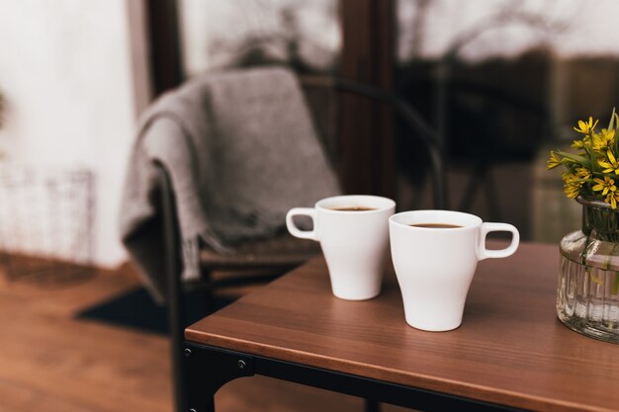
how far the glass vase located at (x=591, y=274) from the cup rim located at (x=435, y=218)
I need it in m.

About 0.153 metres, straight-line.

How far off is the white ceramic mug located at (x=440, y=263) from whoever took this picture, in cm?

Depth: 83.3 centimetres.

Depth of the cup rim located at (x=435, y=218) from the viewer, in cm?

90.4 centimetres or so.

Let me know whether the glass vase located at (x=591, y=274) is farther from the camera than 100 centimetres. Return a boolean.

false

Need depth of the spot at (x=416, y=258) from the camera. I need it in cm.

The depth is 83.9 centimetres.

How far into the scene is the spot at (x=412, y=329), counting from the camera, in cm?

86.8 centimetres from the camera.

